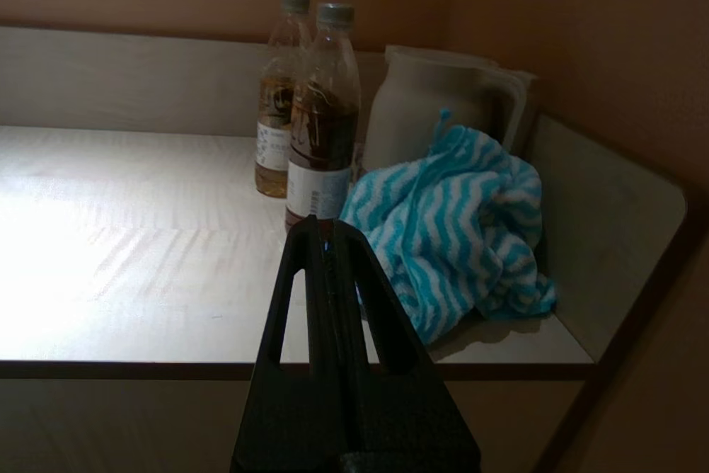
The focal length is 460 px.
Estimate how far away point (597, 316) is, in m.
0.370
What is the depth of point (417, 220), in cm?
37.4
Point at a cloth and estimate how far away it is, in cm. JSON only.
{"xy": [443, 210], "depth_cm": 35.9}
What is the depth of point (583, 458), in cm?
40.9
